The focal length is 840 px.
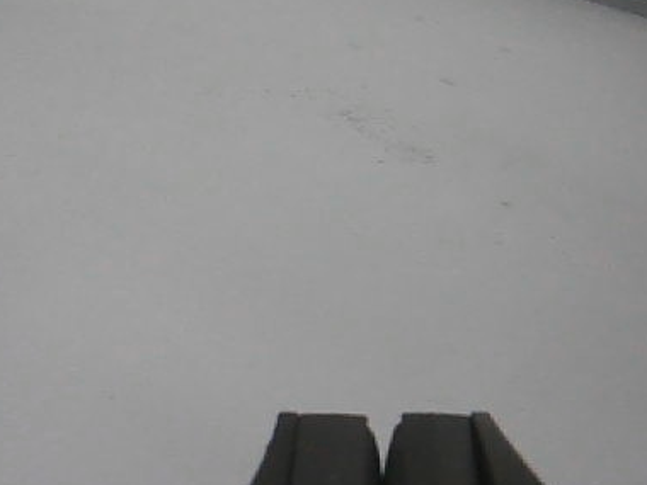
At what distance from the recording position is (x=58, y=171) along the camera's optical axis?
5.984 feet

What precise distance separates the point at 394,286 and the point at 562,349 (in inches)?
13.55

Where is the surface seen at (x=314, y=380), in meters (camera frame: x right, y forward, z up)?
(-0.017, 1.390, -0.229)

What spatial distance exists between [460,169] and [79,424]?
1195 mm

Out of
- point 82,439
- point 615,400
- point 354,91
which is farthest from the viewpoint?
point 354,91

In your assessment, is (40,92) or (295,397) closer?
(295,397)

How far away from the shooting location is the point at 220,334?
57.25 inches

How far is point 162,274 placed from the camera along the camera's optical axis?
61.85 inches

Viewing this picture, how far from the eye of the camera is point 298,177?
6.404ft

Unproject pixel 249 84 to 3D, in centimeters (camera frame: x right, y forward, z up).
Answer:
(-20.6, 234.4, 43.9)

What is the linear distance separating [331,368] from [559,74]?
1781mm

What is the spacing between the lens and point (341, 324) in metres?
1.521

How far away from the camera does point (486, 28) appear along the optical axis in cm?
309.8

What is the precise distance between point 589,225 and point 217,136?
0.923 meters

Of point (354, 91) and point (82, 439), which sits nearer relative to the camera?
point (82, 439)

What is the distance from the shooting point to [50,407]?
1271 mm

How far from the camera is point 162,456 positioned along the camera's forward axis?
1.219 m

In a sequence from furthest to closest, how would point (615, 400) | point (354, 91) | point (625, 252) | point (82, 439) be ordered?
point (354, 91)
point (625, 252)
point (615, 400)
point (82, 439)

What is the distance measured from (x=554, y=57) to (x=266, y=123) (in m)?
1.297

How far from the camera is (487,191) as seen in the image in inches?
80.08

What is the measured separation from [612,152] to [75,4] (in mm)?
1671

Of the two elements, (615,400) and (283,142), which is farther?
(283,142)

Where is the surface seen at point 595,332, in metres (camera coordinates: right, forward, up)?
(0.529, 1.609, -0.177)
